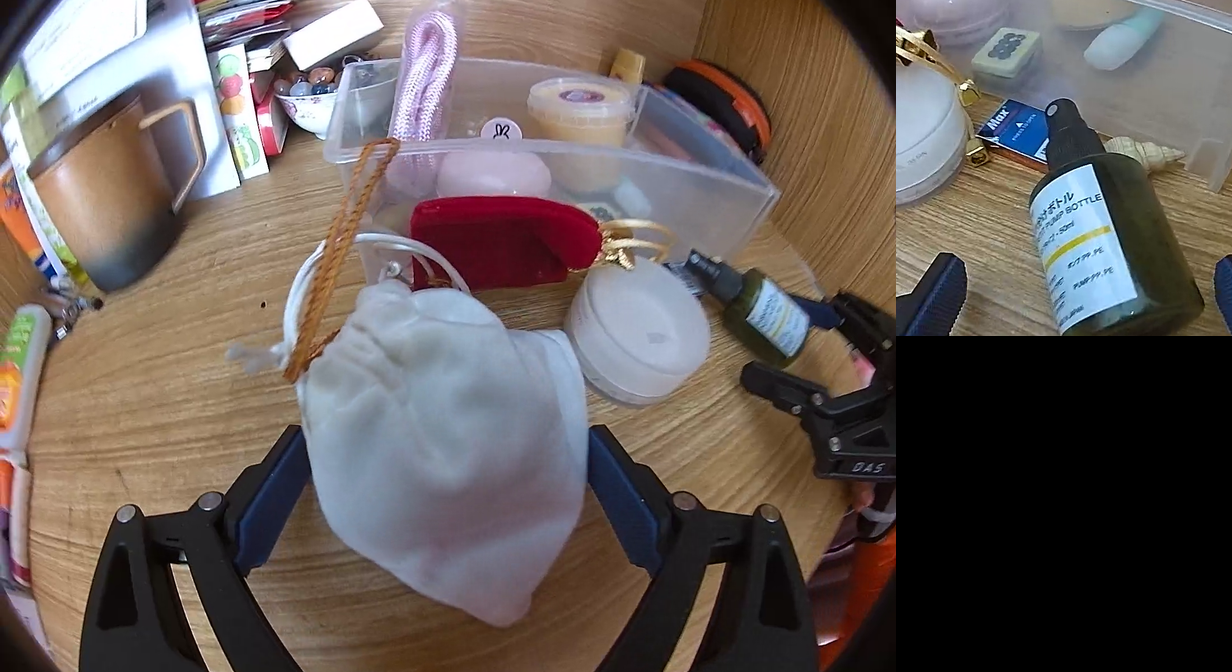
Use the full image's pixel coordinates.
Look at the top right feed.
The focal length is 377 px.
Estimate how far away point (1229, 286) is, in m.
0.101
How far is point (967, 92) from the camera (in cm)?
15.5
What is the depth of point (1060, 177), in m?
0.109
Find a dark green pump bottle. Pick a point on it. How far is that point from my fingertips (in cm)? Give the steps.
Where the fingertips would meet: at (1091, 266), depth ~ 12.9 cm
Dark green pump bottle: at (1113, 246), depth ~ 9.3 cm
Ahead = object depth - fingertip depth = 9.3 - 12.9 = -3.6 cm
Right of the fingertips ~ 0.5 cm
Down from the fingertips ~ -1.5 cm
Total distance = sqrt(ahead**2 + right**2 + down**2) = sqrt((-3.6)**2 + 0.5**2 + (-1.5)**2) = 3.9 cm
